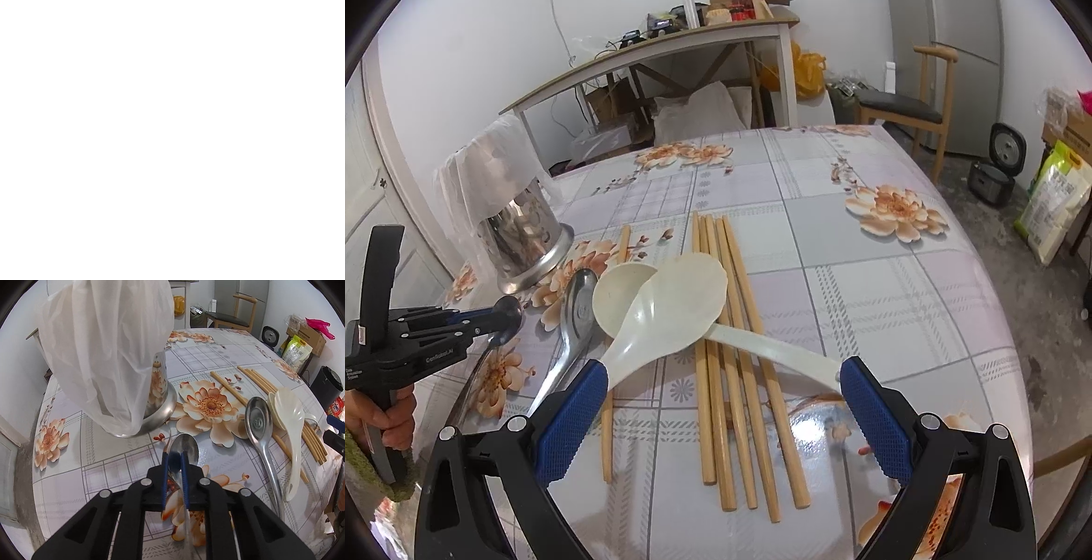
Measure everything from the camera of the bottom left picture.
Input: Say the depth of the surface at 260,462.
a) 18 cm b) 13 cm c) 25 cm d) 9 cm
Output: b
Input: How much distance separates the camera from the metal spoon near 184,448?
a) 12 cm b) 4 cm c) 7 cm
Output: a
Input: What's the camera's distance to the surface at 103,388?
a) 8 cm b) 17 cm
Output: a
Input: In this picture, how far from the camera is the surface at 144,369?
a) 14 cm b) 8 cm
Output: b
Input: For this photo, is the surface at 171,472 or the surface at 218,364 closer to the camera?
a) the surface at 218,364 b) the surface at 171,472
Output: b
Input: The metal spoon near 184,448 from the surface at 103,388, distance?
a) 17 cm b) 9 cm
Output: b
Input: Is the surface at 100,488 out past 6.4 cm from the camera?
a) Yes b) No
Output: a
